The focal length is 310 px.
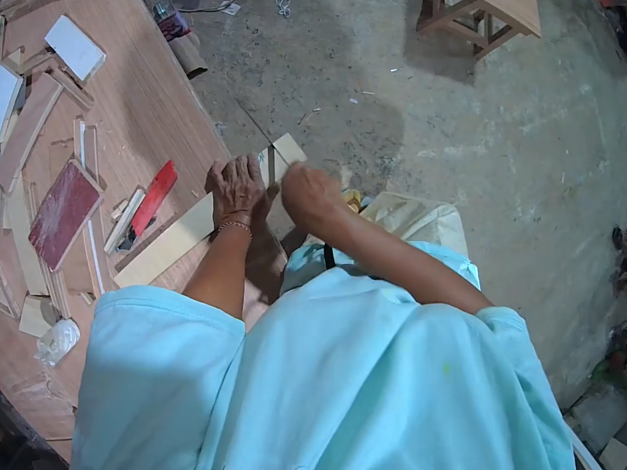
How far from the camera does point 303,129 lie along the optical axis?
1187mm

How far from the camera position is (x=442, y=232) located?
1.936ft

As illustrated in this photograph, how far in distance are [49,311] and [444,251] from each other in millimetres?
804

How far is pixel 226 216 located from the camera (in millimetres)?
446

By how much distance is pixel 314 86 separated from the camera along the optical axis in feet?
3.767

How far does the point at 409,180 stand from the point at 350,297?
1146 mm

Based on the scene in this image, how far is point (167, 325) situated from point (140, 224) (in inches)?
12.24

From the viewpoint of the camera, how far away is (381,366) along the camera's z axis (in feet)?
0.638

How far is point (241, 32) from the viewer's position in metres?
1.044

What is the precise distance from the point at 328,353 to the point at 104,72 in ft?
1.846

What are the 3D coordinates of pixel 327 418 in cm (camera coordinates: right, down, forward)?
(1.1, 10.4, 15.0)

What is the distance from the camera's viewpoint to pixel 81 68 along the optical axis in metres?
0.363

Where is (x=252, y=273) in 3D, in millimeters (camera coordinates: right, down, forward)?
(-99, 63, 490)

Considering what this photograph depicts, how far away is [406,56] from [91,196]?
1.306 m

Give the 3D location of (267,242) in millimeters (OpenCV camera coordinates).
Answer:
(-74, 11, 486)

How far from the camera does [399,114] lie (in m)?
1.202

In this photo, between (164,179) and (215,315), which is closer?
(215,315)

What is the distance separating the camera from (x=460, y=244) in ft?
1.982

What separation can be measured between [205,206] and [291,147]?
0.537 ft
